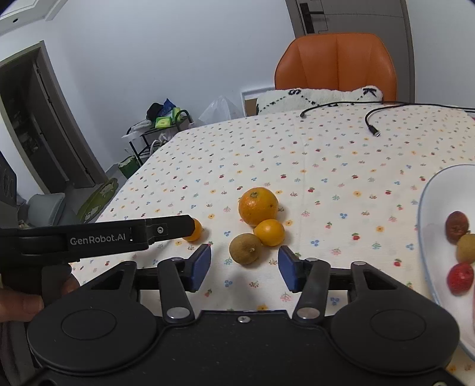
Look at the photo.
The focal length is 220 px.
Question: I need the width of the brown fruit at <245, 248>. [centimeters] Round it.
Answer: Approximately 3 cm.

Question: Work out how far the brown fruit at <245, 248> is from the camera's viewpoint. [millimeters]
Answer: Approximately 178 mm.

